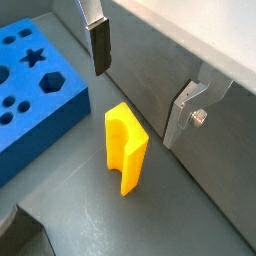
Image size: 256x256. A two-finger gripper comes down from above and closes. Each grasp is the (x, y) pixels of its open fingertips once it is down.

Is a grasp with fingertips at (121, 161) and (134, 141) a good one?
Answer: No

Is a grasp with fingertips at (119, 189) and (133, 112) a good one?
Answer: Yes

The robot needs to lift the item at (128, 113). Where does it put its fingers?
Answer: [[101, 168], [150, 132]]

